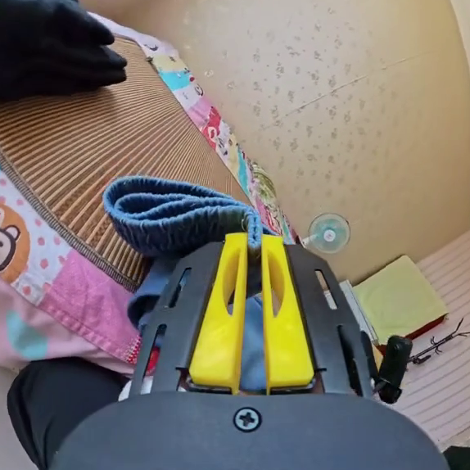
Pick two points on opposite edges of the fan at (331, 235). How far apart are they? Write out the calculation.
True span ≈ 33.7 cm
Endpoints: (310, 224), (346, 243)
Apparent span = √((346 - 310)² + (243 - 224)²) = 41 px
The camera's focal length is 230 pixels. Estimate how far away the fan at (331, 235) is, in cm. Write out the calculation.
Depth = focal length × true span / apparent span = 230 × 33.7 / 41 = 189.0 cm
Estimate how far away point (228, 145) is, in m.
1.217
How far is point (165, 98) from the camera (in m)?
0.682
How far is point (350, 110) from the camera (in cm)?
145.8
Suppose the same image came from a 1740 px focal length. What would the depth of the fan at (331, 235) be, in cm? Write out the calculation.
Depth = focal length × true span / apparent span = 1740 × 33.7 / 41 = 1430.2 cm
